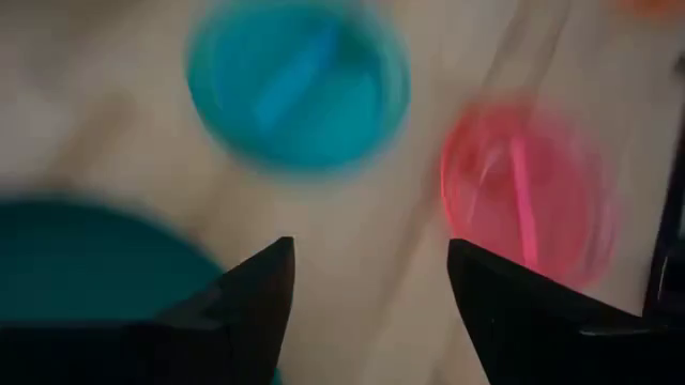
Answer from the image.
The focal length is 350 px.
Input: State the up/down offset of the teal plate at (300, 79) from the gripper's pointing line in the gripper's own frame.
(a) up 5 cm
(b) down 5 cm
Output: a
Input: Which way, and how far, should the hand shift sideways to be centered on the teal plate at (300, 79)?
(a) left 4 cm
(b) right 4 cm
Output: a
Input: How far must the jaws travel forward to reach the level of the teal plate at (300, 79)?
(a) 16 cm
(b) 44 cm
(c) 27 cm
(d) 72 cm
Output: a
